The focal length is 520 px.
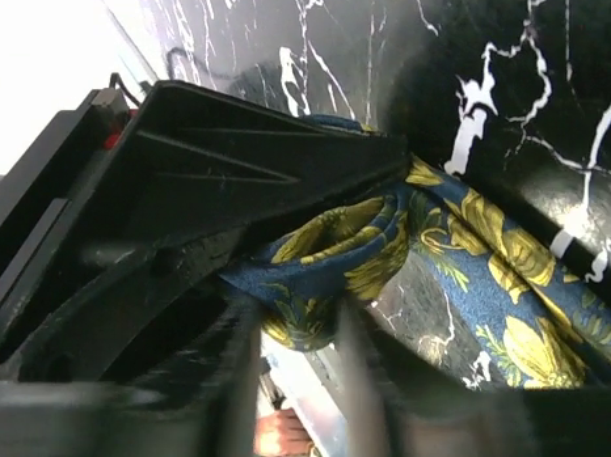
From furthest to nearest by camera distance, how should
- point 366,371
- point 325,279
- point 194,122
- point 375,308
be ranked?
point 375,308
point 194,122
point 325,279
point 366,371

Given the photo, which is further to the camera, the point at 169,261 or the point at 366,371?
the point at 169,261

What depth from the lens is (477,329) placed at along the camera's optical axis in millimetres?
149

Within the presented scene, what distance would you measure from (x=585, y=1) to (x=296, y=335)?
101mm

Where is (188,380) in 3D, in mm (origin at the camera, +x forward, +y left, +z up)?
(81, 18, -24)

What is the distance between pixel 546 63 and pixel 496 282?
5.8 centimetres

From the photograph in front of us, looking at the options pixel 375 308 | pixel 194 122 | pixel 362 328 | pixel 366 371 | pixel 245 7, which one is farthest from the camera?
pixel 375 308

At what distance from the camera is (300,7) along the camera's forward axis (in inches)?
7.13

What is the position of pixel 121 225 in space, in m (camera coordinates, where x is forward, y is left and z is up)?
(0.137, 0.049, 0.001)

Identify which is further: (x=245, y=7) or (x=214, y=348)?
(x=245, y=7)

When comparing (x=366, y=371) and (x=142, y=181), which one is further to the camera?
(x=142, y=181)

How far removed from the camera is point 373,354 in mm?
93

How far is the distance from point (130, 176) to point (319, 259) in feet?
0.188

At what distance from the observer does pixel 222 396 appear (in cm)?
7.1

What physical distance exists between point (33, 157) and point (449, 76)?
11.2 centimetres

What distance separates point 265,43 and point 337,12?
7.3 cm

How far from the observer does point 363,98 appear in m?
0.172

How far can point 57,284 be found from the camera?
116 millimetres

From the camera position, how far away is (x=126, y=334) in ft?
0.399

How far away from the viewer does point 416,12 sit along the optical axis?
128 mm

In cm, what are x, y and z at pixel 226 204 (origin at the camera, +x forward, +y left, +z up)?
(14.1, 2.2, 0.6)

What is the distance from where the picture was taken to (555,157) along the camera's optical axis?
0.110m

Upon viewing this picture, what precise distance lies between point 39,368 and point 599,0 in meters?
0.123
